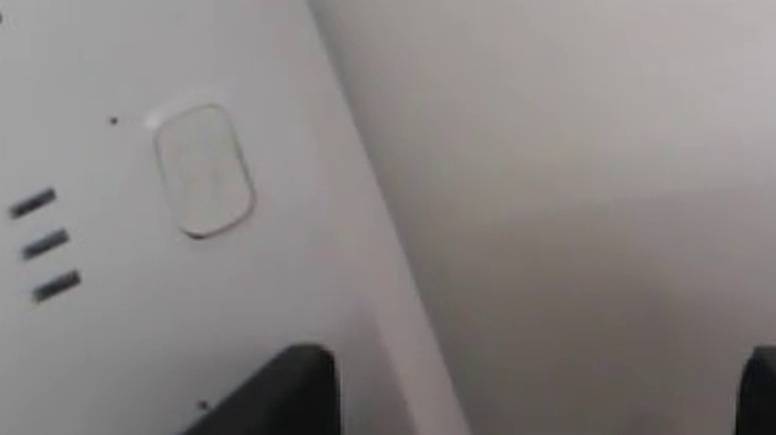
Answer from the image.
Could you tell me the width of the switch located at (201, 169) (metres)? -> approx. 0.01 metres
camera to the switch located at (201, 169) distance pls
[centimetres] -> approx. 14 centimetres
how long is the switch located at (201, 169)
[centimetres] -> approx. 2 centimetres
